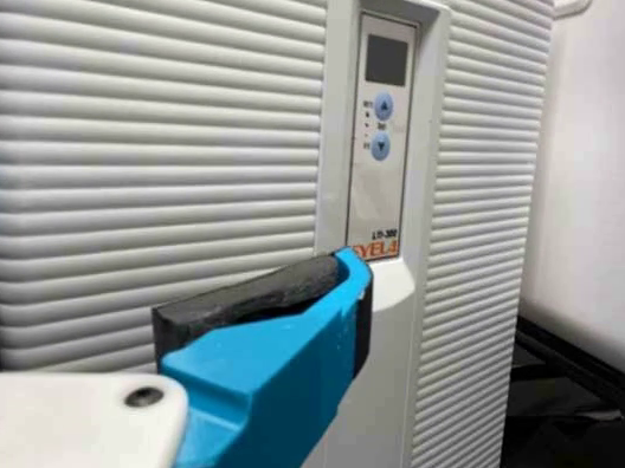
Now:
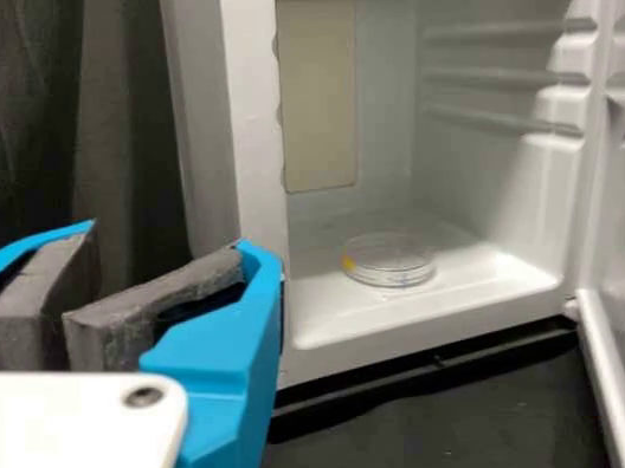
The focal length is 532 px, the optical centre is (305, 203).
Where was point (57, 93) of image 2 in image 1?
out of view
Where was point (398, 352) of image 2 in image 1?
out of view
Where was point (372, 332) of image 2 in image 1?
out of view
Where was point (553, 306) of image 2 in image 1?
out of view
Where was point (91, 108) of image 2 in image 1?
out of view
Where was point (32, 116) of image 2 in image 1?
out of view
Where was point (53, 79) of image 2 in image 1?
out of view
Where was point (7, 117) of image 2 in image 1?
out of view
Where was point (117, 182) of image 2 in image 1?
out of view
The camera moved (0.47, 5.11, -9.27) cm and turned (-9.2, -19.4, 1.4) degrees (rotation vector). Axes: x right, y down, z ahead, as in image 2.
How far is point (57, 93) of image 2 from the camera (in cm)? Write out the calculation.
Same point in image 1: out of view, so can't triangulate
Estimated depth ≈ 47.8 cm
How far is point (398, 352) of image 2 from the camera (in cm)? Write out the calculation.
Same point in image 1: out of view, so can't triangulate
Estimated depth ≈ 34.3 cm
